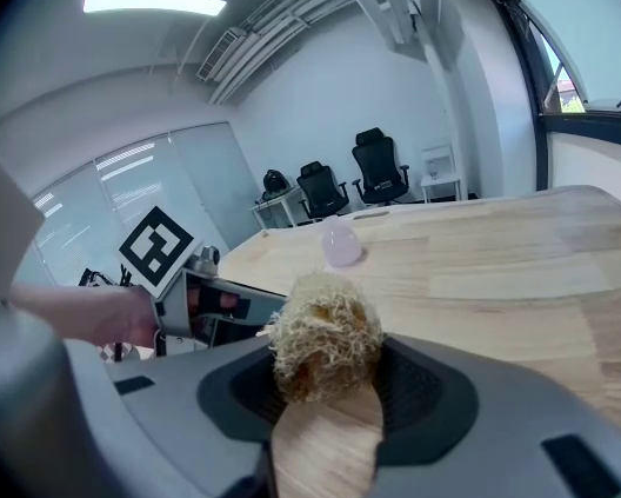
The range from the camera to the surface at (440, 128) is 1.4 metres.
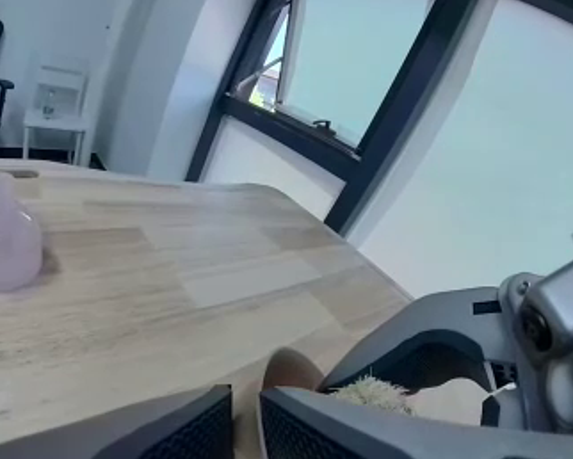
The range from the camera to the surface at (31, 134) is 1.4 metres.
